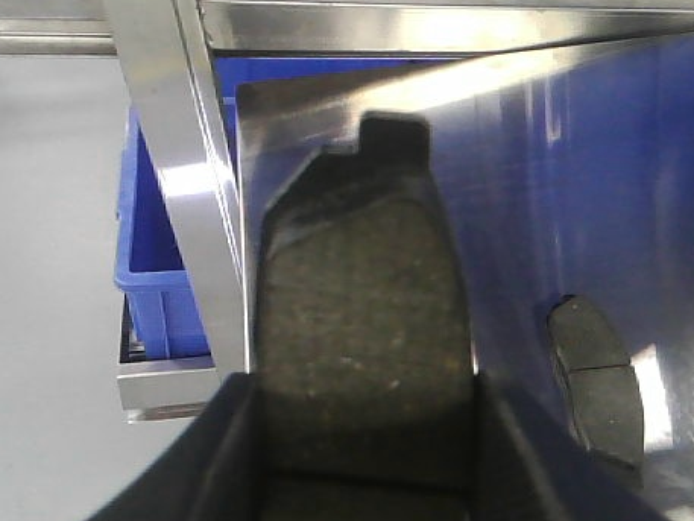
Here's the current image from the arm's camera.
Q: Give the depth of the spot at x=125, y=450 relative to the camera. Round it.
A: Approximately 124 cm.
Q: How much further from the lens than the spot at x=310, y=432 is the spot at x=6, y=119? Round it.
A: Approximately 179 cm.
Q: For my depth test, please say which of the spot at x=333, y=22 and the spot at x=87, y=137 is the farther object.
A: The spot at x=87, y=137.
